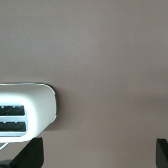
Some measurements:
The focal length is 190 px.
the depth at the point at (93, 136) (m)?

roughly 0.650 m

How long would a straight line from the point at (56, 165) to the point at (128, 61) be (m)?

roughly 0.432 m

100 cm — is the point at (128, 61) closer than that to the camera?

yes

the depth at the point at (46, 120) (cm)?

roughly 57.3 cm

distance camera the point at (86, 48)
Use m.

roughly 0.611 m

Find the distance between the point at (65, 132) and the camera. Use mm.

roughly 663 mm

